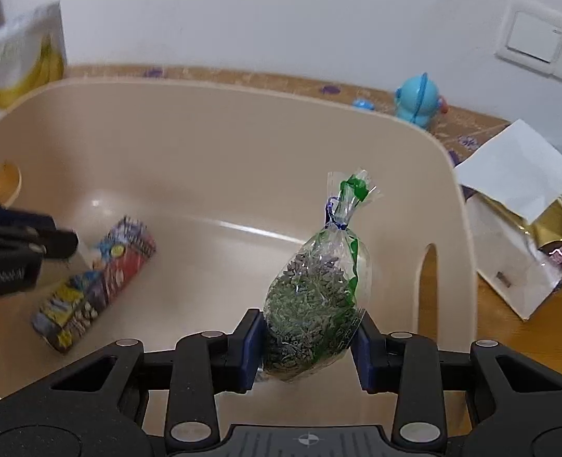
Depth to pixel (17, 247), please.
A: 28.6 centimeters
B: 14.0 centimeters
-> B
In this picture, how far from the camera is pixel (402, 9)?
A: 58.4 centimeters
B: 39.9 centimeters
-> B
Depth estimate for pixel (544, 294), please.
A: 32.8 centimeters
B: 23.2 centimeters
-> B
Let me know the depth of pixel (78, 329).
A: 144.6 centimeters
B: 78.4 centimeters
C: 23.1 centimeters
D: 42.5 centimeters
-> C
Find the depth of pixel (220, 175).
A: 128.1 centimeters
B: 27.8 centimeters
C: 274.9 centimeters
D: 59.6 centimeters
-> B
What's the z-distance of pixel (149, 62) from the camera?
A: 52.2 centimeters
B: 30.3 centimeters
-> A
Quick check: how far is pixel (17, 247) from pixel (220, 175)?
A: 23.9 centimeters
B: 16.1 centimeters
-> B
